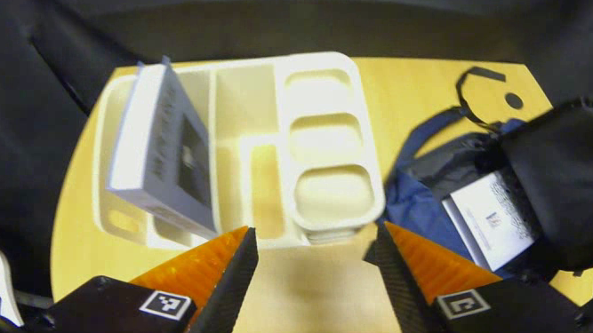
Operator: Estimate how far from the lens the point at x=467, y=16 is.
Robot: ~0.424 m
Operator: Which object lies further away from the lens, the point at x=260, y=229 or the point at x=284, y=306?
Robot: The point at x=260, y=229
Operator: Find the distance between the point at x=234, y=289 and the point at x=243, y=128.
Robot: ~0.386 m
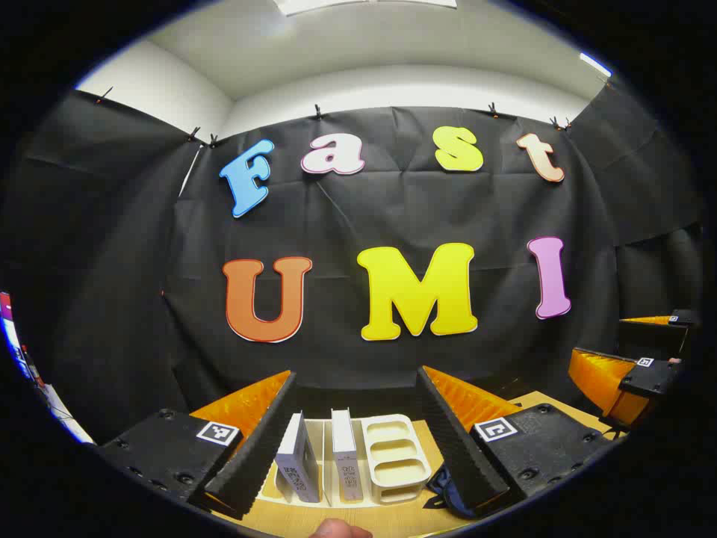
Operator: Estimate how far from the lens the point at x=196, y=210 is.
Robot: ~0.808 m
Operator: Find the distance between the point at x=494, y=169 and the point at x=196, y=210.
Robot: ~1.227 m
